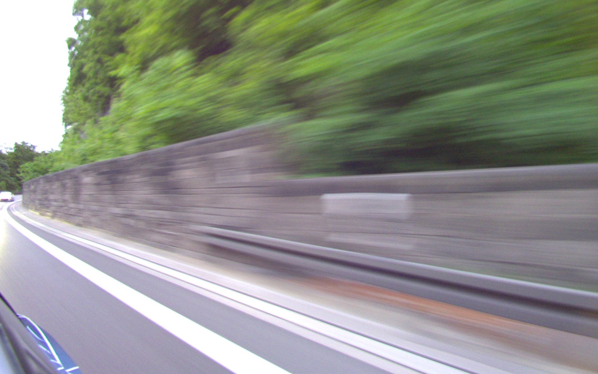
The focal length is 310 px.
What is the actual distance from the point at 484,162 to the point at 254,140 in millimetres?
4960

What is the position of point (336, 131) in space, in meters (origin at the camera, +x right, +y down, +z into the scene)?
(0.75, -1.08, 6.28)

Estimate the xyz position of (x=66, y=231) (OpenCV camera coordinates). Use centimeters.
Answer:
(-895, 168, 1196)

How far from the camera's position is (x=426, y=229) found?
397cm

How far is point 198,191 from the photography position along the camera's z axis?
6578 millimetres

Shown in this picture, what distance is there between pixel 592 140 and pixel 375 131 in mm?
4602

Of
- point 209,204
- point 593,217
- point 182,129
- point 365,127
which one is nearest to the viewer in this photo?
point 593,217

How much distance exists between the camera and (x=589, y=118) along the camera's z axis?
6548mm

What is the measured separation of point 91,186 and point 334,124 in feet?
33.4

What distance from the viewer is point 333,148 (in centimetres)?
672

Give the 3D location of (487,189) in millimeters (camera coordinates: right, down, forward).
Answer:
(2235, 25, 3737)

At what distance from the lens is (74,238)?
406 inches

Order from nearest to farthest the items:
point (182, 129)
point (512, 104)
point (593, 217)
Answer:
point (593, 217)
point (512, 104)
point (182, 129)

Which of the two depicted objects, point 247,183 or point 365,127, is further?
point 365,127

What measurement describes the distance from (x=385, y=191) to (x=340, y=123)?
2704 millimetres

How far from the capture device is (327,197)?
184 inches

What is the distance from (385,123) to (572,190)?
306 cm

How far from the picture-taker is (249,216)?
541 cm

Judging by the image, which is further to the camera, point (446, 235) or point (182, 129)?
point (182, 129)

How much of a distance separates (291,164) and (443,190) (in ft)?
7.73

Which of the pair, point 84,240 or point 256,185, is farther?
point 84,240

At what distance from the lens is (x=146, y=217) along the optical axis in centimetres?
824

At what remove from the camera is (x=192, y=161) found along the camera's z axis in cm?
685
